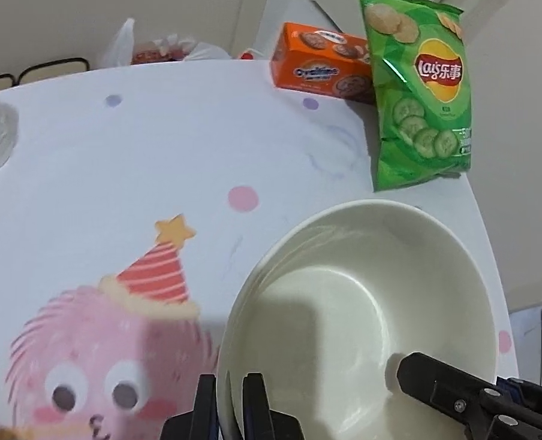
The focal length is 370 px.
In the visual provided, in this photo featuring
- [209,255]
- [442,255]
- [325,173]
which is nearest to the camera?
[442,255]

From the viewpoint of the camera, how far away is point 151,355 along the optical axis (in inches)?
9.12

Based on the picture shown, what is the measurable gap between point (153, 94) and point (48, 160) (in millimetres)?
113

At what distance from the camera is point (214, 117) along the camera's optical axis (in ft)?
1.072

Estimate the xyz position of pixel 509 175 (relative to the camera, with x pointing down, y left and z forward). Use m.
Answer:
(-0.180, -0.766, 1.007)

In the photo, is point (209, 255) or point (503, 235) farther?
point (503, 235)

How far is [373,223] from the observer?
0.448ft

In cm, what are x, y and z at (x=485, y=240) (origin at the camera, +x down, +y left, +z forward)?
(1.2, -23.6, 35.7)

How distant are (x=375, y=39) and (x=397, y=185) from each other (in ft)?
0.443

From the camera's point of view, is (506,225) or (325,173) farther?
(506,225)

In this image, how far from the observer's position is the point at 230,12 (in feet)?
2.942

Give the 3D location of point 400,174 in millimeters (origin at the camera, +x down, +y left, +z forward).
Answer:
(-45, -118, 324)

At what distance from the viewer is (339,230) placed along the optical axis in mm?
137

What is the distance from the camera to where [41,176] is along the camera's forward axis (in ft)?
0.866

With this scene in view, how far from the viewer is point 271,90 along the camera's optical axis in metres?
0.358

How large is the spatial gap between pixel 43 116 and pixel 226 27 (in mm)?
802

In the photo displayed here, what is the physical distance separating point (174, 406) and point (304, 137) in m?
0.256

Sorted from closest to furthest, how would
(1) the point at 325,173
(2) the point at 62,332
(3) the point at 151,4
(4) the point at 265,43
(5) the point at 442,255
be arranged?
(5) the point at 442,255, (2) the point at 62,332, (1) the point at 325,173, (3) the point at 151,4, (4) the point at 265,43

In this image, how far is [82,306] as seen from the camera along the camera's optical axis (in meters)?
0.233

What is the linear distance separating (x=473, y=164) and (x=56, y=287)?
4.227ft

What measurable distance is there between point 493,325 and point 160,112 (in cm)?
30.1

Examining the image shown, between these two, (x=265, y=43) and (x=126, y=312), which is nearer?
(x=126, y=312)

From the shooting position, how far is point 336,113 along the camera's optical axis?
0.366 metres
